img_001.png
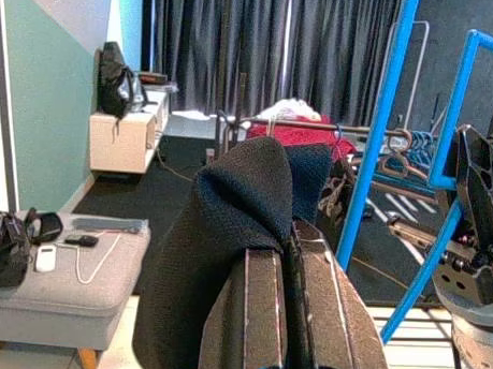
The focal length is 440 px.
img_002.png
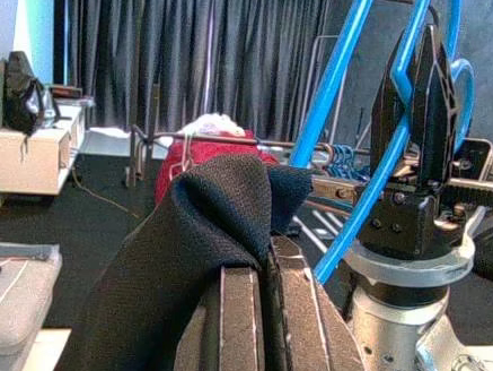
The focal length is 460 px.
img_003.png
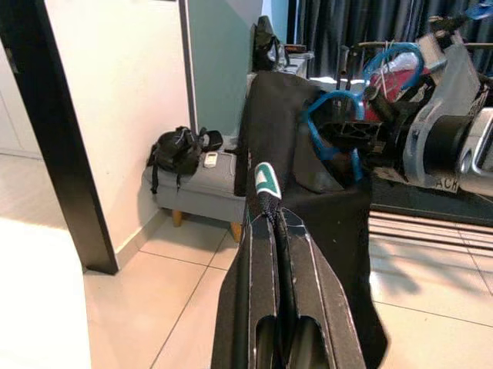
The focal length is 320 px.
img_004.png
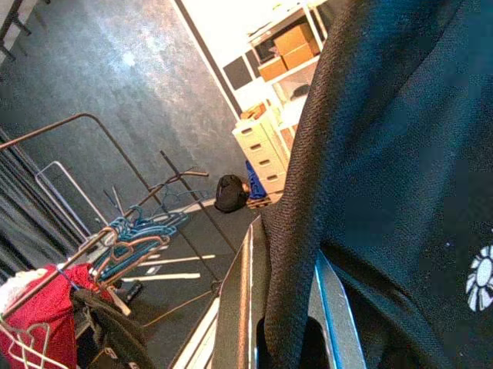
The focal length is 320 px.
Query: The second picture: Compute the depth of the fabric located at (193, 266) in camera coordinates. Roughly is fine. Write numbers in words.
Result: Nine centimetres.
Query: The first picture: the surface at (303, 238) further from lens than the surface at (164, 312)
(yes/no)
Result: No.
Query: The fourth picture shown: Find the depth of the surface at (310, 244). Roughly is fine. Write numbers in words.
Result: Seven centimetres.
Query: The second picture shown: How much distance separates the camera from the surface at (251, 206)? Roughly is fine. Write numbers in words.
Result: Nine centimetres.
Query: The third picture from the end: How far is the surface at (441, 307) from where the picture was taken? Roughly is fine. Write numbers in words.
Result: Twenty-seven centimetres.
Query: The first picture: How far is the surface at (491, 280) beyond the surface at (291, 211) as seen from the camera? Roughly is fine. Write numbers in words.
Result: Sixteen centimetres.
